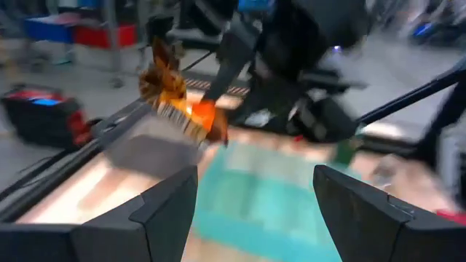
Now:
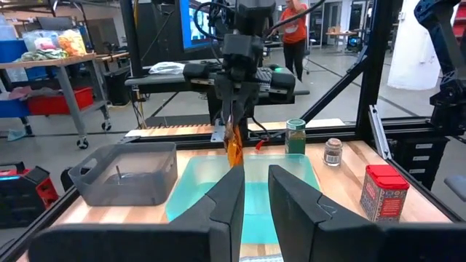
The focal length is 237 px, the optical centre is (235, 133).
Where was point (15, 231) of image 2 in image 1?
[48, 150]
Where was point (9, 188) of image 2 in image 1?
[43, 113]
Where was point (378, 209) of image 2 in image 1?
out of view
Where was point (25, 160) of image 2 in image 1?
[63, 87]
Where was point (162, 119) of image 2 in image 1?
[196, 75]
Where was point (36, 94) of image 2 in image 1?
[80, 23]
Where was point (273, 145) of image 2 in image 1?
[314, 143]
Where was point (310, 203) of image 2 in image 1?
on the gripper
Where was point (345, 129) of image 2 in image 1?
[404, 143]
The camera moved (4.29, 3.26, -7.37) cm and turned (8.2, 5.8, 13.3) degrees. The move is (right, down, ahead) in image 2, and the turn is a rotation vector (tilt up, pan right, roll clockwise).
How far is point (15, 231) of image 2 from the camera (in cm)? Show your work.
In image 1: (48, 150)
Lens distortion: small
With the camera's turn undone = (48, 150) rotated by (-8.2, -5.8, -13.3) degrees = (12, 239)
Parallax in y = 239 - 231 = 8 px, too small to triangulate
Depth by eye ~ 161.4 cm
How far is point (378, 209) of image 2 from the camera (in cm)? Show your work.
In image 1: out of view, so can't triangulate
Depth by eye ~ 38.6 cm
